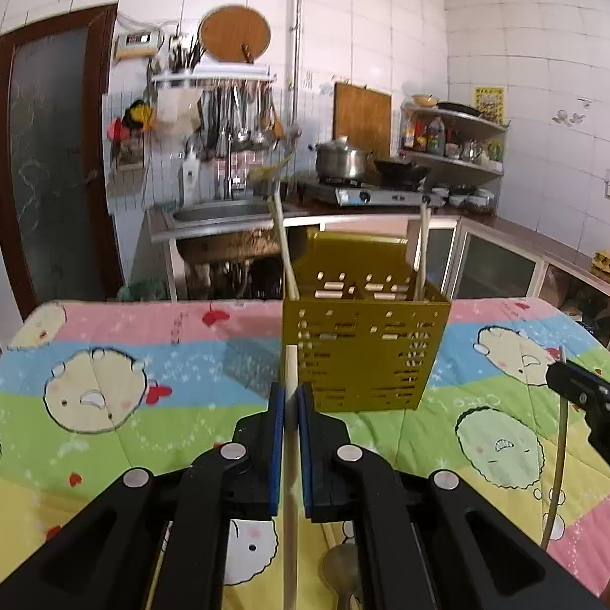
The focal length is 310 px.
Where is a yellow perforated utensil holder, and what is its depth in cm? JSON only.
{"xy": [366, 343], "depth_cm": 26.8}
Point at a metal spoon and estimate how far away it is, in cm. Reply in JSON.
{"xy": [339, 564], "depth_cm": 16.9}
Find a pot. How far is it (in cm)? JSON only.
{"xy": [339, 159], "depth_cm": 124.1}
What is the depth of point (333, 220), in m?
1.13
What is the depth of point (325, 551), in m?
0.18
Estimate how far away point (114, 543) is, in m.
0.04
